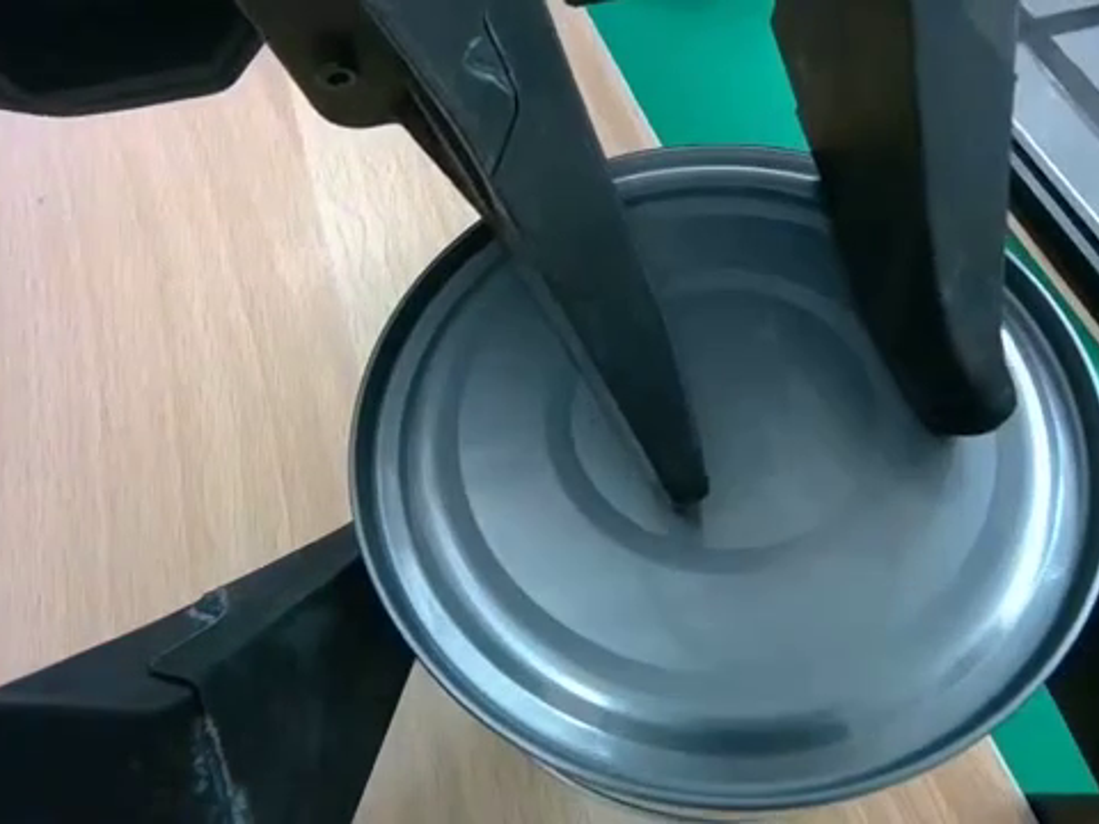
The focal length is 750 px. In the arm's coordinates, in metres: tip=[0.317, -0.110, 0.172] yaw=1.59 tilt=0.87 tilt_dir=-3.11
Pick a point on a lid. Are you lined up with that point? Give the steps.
Lid: pixel (745, 655)
Spot straight below the gripper: (734, 538)
Gap right in the image: about -0.001 m
Gap up in the image: about -0.022 m
Image right, in the arm's axes = (cos(yaw), sin(yaw)) = (cos(1.59), sin(1.59)) = (-0.019, 1.000)
Image up, in the arm's axes = (-sin(yaw), cos(yaw)) = (-1.000, -0.019)
Move = gap right * image right + gap up * image up = -0.001 * (-0.019, 1.000) + (-0.022) * (-1.000, -0.019) = (0.022, -0.001) m
Goal = tip + move = (0.317, -0.110) + (0.022, -0.001) = (0.339, -0.111) m
Length of the move = sqrt(0.022^2 + (-0.001)^2) = 0.022 m
Lined up (within 0.02 m)? 0.022 >= 0.02, so no
